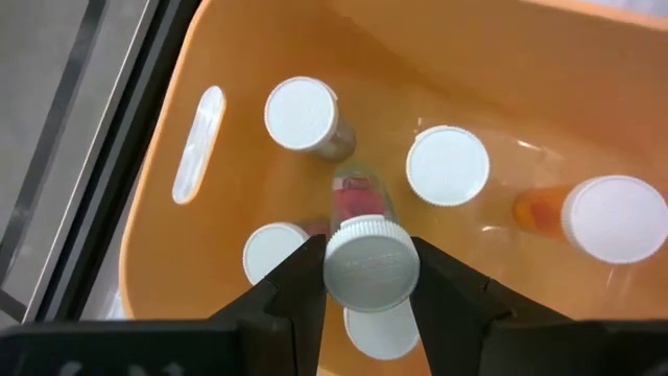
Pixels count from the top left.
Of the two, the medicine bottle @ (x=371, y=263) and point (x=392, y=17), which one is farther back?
Point (x=392, y=17), it's more distant.
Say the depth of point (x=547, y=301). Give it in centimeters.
16.2cm, roughly.
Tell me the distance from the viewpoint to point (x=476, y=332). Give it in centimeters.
Maybe 6.3cm.
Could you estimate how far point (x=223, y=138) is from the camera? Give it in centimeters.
It's about 14.2cm away.
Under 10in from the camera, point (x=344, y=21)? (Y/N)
Y.
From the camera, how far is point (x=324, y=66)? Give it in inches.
Roughly 6.4in from the viewpoint.
